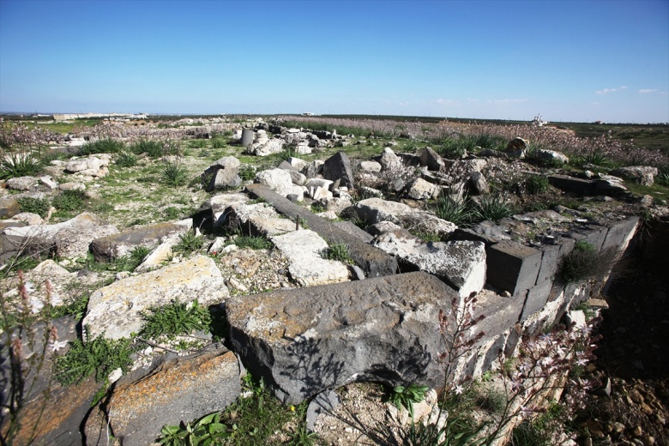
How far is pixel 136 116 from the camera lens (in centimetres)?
3647

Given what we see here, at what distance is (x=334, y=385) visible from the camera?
2289 millimetres

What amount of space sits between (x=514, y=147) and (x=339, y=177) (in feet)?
19.3

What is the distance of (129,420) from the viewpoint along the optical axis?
6.08ft

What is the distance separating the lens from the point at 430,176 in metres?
6.77

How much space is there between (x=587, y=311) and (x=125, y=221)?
7319 millimetres

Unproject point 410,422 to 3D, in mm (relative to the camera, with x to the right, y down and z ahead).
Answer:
(559, 1469, 2330)

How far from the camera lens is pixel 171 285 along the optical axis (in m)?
2.75

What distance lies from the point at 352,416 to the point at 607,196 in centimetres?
609

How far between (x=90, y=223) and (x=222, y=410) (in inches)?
130

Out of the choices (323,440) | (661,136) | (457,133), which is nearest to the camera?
(323,440)

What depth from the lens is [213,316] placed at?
259 cm

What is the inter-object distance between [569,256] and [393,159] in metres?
4.68

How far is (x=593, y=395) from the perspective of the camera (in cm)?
390

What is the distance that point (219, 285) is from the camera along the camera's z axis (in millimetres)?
2859

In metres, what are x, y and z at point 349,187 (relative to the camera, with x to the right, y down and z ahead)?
(0.31, -0.73, 6.53)

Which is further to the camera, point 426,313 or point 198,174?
point 198,174

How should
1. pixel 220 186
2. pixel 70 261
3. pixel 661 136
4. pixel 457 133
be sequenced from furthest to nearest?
pixel 661 136, pixel 457 133, pixel 220 186, pixel 70 261

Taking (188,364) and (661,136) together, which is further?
(661,136)

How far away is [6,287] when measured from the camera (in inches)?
111

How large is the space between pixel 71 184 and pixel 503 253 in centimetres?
703

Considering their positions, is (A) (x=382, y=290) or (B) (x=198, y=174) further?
(B) (x=198, y=174)

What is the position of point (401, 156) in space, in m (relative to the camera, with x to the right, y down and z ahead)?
(1.93, -1.90, 9.06)
